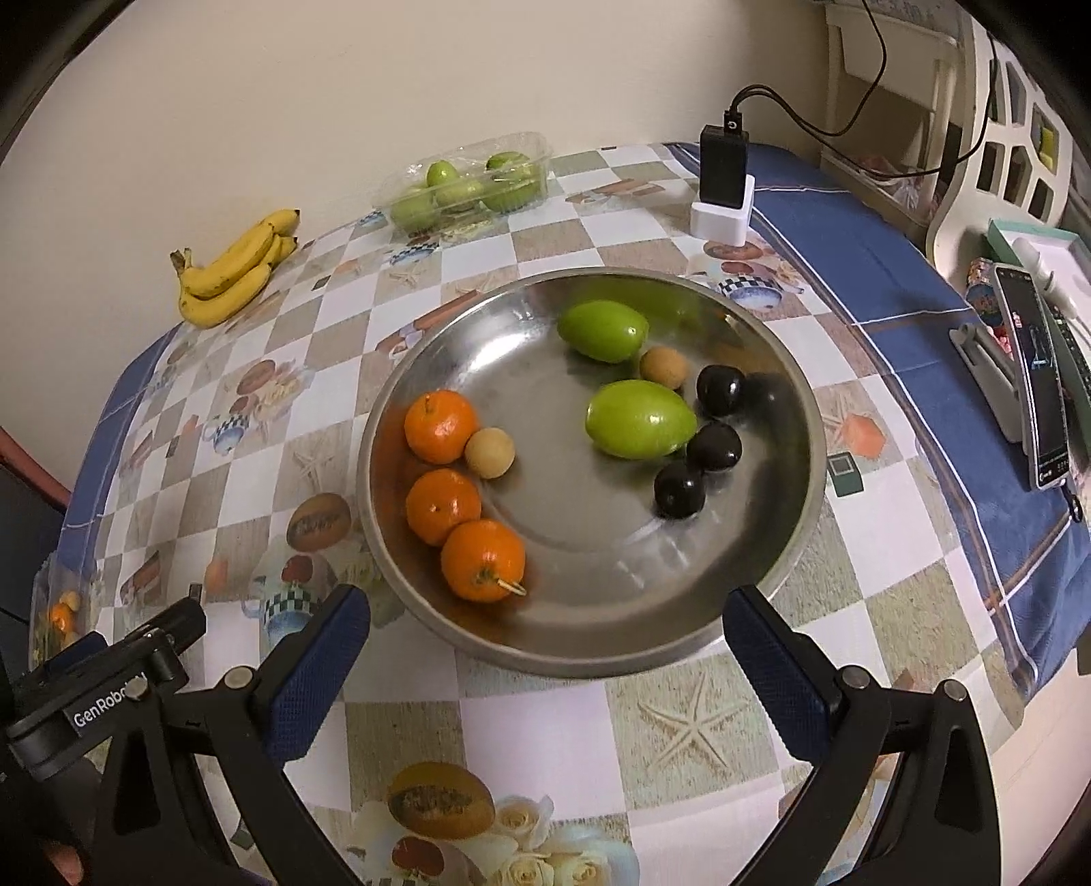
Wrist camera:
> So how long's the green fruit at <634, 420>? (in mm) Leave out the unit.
54
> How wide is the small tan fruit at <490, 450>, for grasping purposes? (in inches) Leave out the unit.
1
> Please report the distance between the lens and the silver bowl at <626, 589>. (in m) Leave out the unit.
0.18
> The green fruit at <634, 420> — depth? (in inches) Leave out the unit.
7
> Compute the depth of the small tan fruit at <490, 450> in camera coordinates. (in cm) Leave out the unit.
21
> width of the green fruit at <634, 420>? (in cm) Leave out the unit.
4
